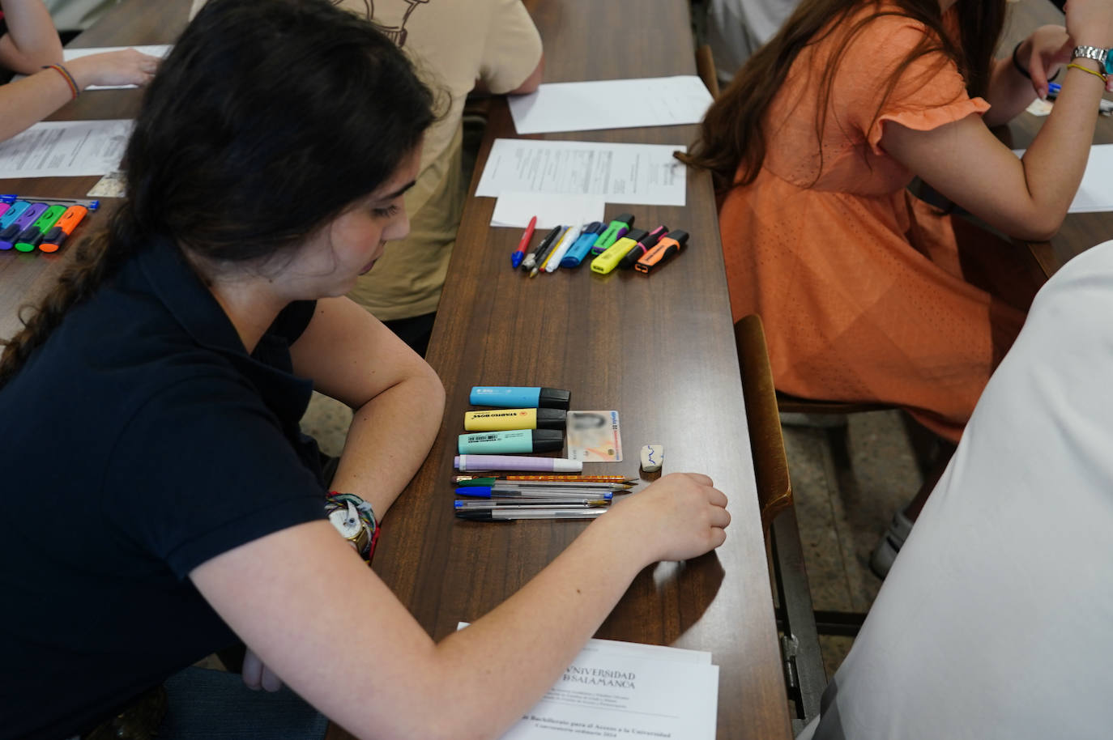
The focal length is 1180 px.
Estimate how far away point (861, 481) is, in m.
2.192
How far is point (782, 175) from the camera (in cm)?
172.6
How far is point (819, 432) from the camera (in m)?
2.301
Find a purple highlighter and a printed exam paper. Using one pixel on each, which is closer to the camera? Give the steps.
Purple highlighter: pixel (517, 464), depth ~ 120.4 cm
Printed exam paper: pixel (586, 170), depth ~ 169.7 cm
Depths: 120.4 < 169.7
Closer: purple highlighter
